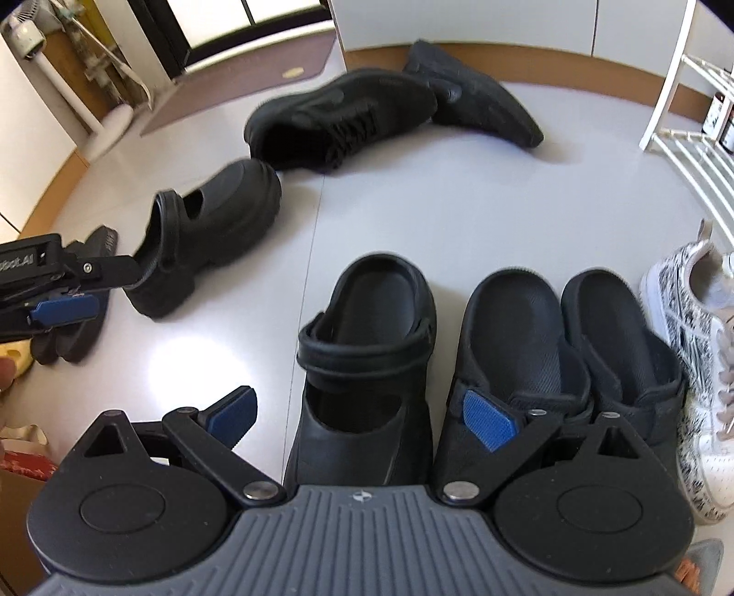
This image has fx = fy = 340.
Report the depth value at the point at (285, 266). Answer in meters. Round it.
0.40m
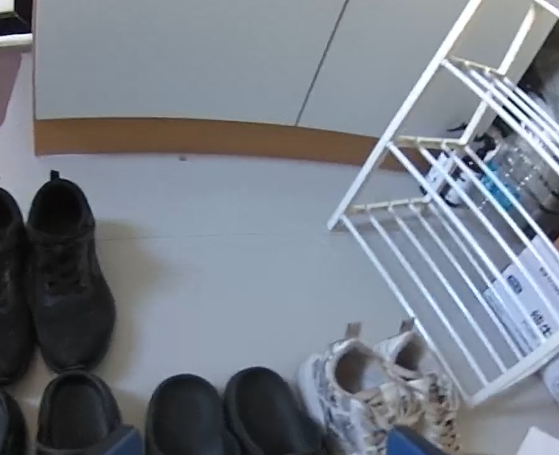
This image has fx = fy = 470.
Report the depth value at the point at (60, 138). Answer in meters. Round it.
0.78m
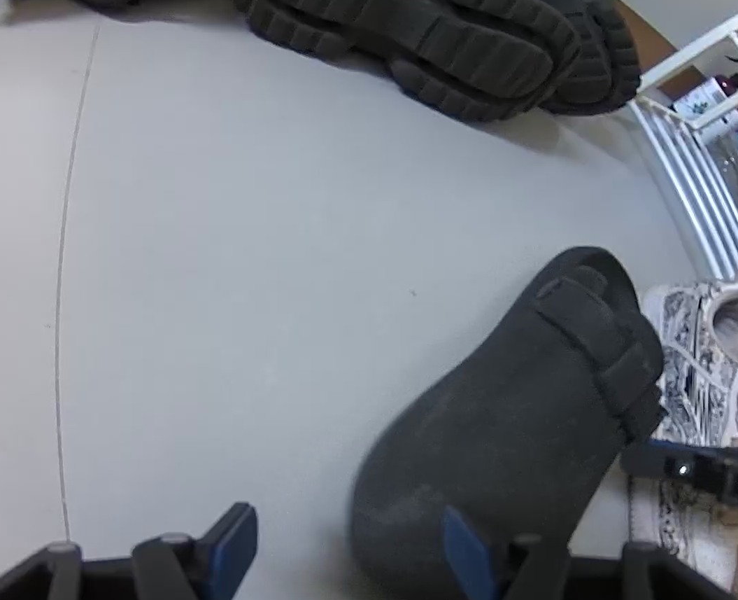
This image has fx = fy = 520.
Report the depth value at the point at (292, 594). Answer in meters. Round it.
0.21m
